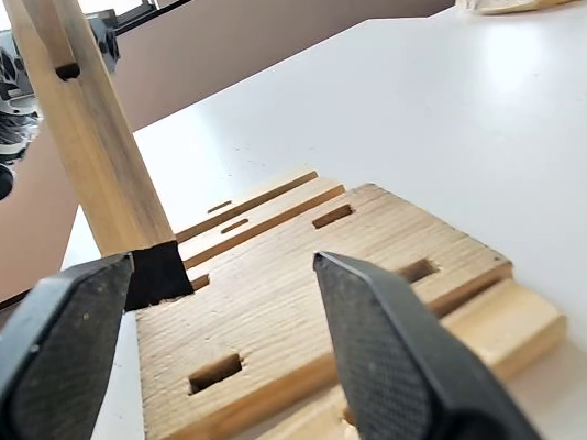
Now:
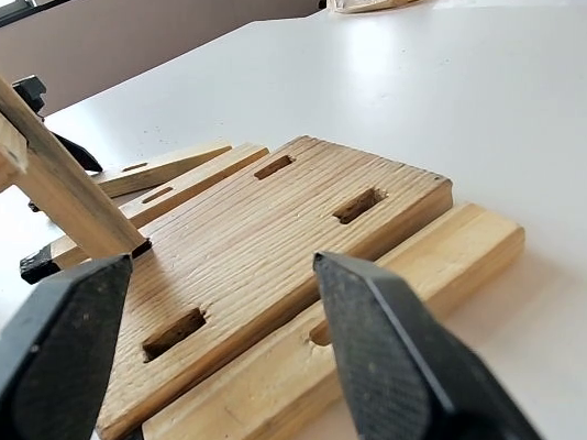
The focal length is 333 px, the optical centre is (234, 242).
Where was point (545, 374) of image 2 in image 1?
out of view
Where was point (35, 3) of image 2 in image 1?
[158, 6]
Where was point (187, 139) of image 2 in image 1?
[274, 161]
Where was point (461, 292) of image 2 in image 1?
hidden
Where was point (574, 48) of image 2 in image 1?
out of view
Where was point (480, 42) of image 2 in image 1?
out of view
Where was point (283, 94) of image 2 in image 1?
[379, 118]
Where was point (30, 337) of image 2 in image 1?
on the gripper
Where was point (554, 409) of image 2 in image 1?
out of view
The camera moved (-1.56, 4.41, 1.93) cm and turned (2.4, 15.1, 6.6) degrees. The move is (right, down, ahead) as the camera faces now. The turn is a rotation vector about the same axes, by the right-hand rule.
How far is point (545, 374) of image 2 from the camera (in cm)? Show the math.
In image 1: out of view, so can't triangulate
Depth ≈ 13.1 cm
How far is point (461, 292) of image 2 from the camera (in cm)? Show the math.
In image 1: hidden, so can't triangulate
Depth ≈ 15.5 cm
